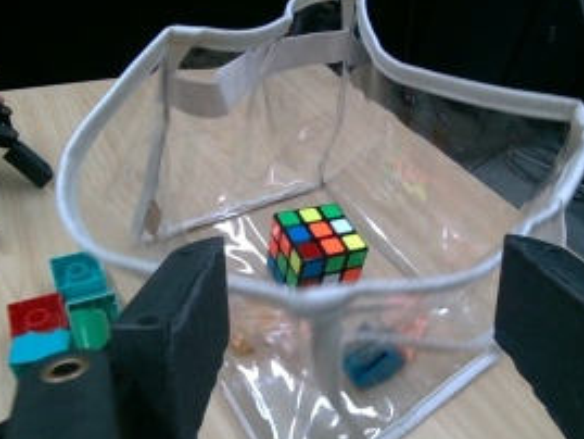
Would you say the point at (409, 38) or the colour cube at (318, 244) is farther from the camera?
the point at (409, 38)
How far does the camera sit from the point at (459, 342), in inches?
14.3 inches
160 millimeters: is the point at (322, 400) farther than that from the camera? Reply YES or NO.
YES
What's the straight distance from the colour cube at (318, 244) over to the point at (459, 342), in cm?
13.9 centimeters
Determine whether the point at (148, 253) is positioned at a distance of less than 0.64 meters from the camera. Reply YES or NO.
YES
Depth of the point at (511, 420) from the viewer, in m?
0.318 meters
